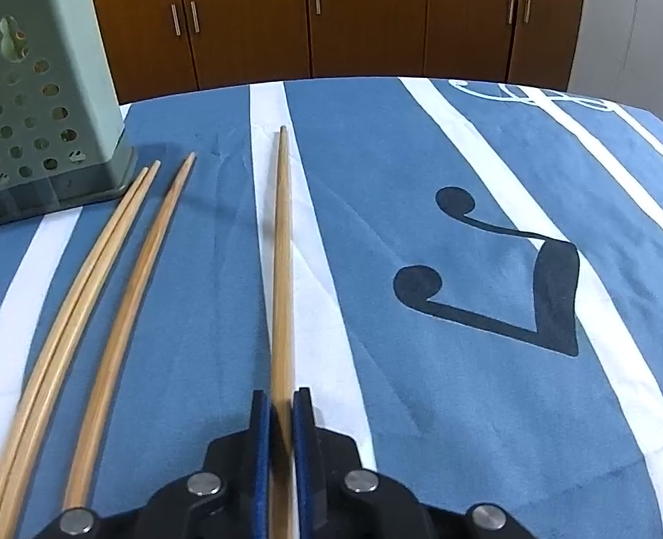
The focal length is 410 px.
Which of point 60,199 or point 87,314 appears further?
point 60,199

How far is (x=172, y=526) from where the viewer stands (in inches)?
2.33

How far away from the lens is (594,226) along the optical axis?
0.689 feet

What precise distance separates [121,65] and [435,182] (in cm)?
128.6

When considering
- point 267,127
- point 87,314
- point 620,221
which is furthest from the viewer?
point 267,127

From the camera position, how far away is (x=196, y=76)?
121.1 centimetres

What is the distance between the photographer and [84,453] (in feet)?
0.361

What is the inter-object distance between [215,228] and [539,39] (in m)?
1.756

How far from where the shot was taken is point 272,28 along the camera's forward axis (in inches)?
45.85

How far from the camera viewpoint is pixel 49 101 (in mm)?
163

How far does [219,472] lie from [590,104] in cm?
49.0

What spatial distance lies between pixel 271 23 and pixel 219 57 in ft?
0.666

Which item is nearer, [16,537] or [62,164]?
[16,537]

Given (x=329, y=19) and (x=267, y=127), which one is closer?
(x=267, y=127)

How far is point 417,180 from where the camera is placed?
0.751 feet

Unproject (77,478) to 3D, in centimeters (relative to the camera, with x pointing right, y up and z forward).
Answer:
(-8.2, -6.8, 10.3)

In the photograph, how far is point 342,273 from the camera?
0.175m

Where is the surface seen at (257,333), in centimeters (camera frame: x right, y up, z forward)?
(-2.8, -2.4, 15.2)

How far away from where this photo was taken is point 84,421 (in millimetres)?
118

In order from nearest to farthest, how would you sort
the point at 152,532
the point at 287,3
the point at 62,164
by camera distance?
the point at 152,532
the point at 62,164
the point at 287,3

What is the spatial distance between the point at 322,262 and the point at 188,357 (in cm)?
7.0

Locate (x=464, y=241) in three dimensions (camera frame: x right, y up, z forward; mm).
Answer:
(65, 14, 193)

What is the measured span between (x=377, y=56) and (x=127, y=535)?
1509 millimetres
